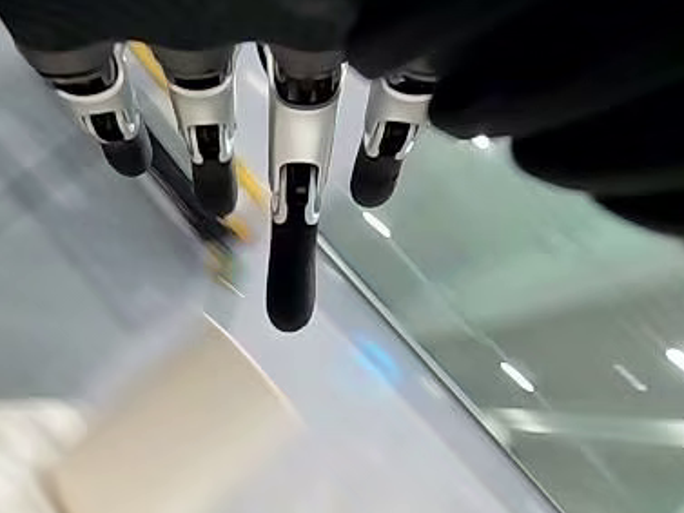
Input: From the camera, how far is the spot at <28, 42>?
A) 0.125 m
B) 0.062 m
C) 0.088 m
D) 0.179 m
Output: C
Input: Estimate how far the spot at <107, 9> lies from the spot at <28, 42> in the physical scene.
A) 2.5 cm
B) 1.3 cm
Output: A
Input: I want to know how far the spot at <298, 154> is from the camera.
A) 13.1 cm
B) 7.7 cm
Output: A
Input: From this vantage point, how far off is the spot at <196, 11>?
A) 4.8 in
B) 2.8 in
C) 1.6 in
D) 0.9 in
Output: B
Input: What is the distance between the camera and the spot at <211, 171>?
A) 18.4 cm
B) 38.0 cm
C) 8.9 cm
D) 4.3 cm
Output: A
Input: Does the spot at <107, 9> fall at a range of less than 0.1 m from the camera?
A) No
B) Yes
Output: B
